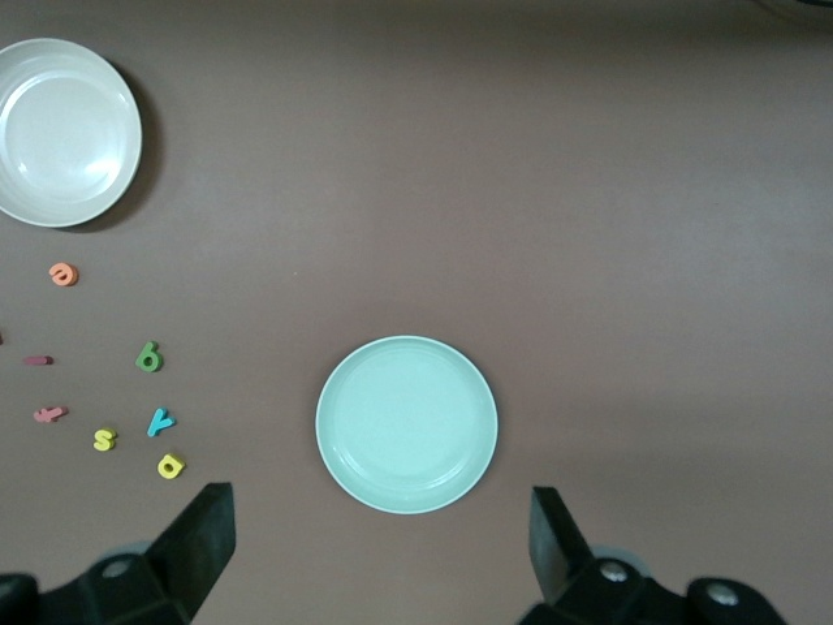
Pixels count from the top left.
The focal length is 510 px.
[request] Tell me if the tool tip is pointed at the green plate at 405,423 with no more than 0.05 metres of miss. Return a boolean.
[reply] False
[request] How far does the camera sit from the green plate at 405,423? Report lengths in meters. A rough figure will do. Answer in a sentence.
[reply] The camera sees the green plate at 405,423 at a depth of 0.57 metres.
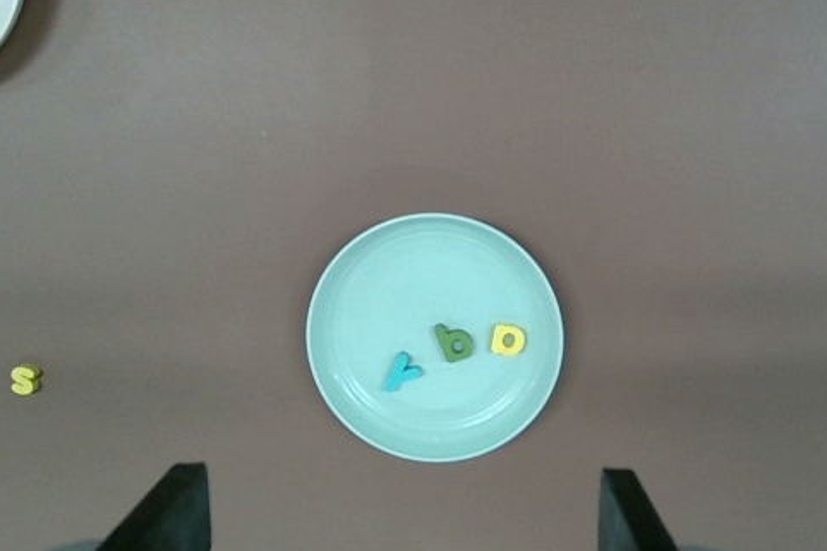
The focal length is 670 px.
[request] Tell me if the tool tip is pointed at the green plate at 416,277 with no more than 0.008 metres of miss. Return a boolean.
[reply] False
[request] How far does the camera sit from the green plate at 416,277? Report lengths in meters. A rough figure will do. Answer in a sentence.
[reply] The camera sees the green plate at 416,277 at a depth of 0.52 metres.
